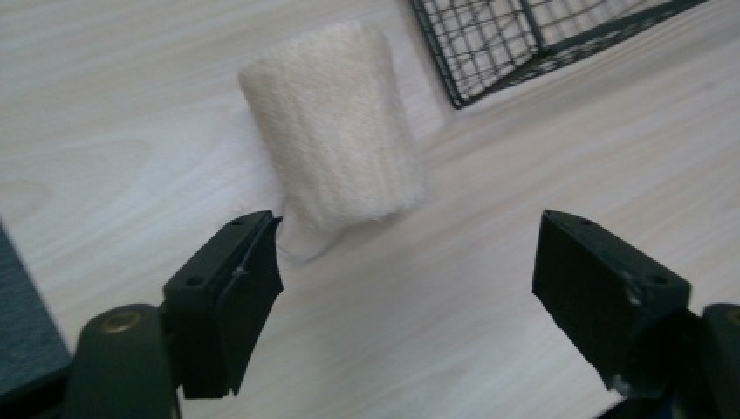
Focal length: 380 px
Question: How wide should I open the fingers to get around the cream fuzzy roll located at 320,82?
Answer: The cream fuzzy roll located at 320,82: about 5.4cm.

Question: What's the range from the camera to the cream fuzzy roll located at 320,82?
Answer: About 13.9cm from the camera.

